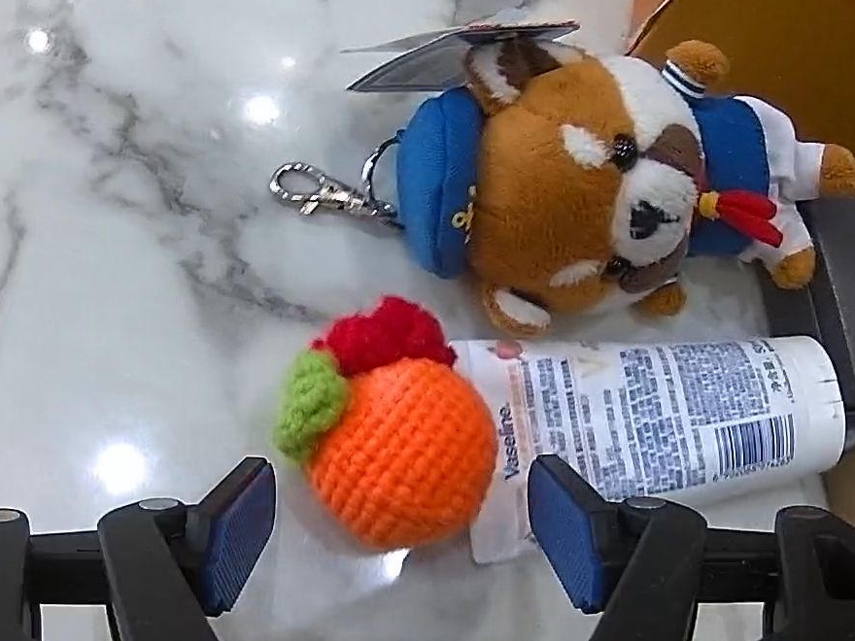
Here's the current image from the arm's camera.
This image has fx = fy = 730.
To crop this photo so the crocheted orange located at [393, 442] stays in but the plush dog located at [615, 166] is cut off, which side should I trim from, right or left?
right
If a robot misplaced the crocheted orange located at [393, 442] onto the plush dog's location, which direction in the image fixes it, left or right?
left
